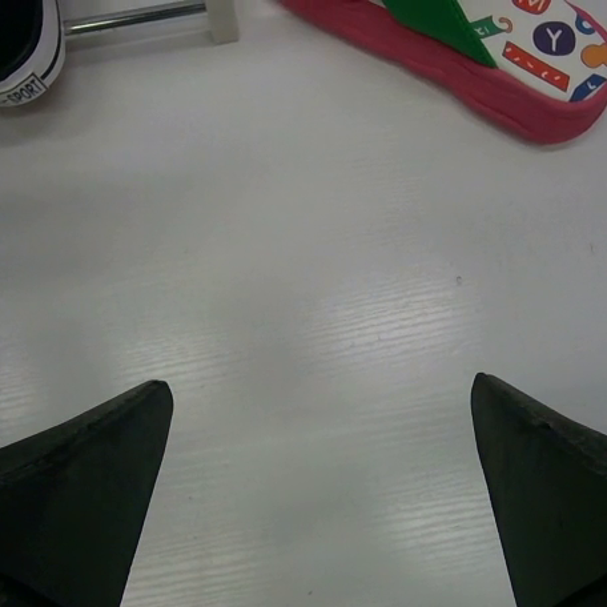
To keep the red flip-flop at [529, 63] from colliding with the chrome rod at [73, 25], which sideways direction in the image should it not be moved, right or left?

Left.

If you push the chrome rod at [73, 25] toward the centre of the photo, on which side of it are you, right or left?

Left.

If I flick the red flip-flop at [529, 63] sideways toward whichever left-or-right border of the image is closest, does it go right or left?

Right.

